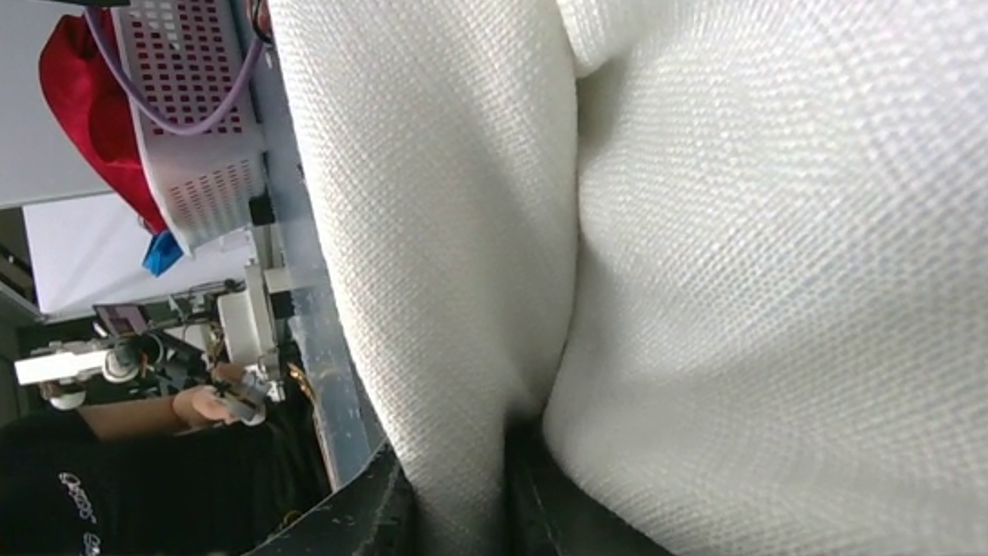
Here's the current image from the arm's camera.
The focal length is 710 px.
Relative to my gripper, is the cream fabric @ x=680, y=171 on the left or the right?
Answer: right
